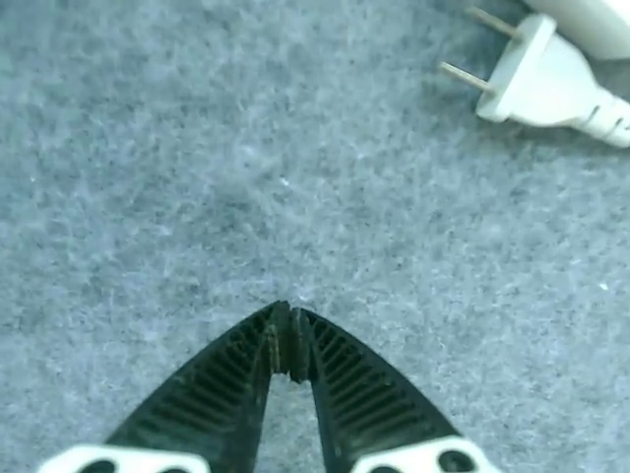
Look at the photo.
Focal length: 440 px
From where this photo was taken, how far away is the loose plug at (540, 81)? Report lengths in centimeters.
The camera is 10 centimeters from the loose plug at (540, 81).
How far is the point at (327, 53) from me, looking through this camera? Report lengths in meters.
Maybe 0.11 meters.
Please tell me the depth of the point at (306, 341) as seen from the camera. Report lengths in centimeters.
Close to 11 centimeters.
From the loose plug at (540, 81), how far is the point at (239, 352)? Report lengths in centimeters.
~9 centimeters
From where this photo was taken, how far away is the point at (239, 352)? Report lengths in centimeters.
10 centimeters.
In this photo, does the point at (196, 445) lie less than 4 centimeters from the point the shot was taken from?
Nope.
